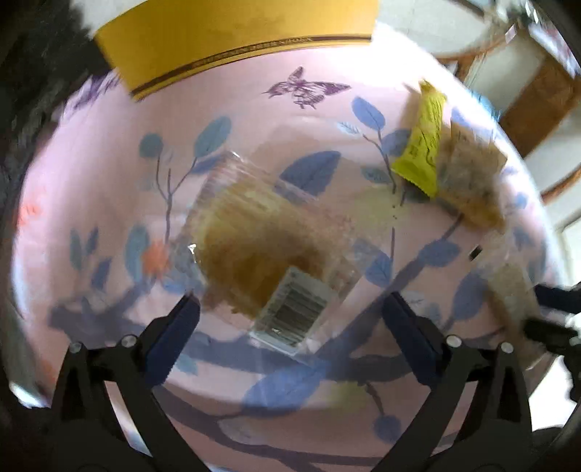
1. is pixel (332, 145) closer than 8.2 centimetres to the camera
no
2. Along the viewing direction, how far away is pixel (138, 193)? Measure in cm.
14.4 centimetres
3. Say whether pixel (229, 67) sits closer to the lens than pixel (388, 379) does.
no
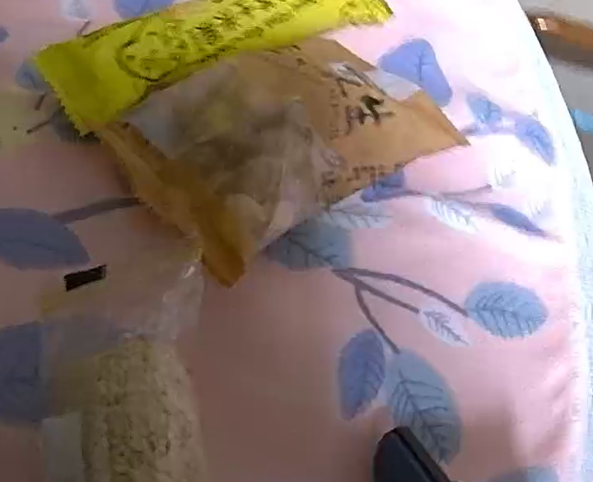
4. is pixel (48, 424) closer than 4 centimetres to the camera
no
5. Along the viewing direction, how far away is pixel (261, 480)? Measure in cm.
10.8 centimetres
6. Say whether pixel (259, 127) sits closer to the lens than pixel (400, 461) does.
no
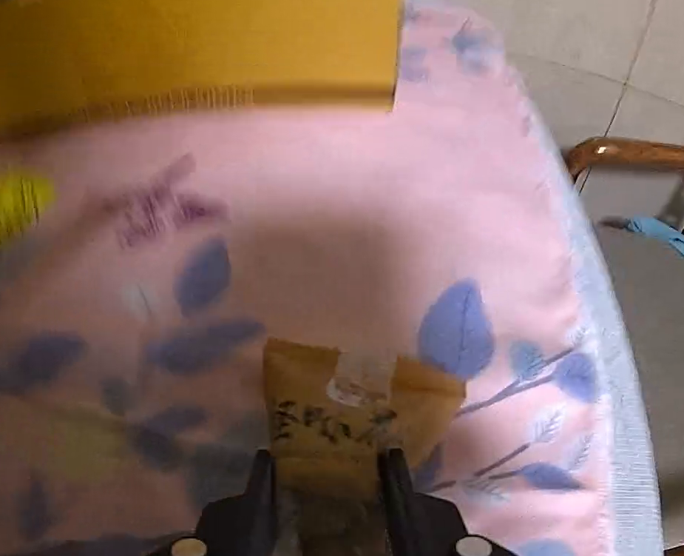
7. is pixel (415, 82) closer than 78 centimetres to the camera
yes
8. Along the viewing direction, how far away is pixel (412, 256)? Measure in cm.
21.0 centimetres
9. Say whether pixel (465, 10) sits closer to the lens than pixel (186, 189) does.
no
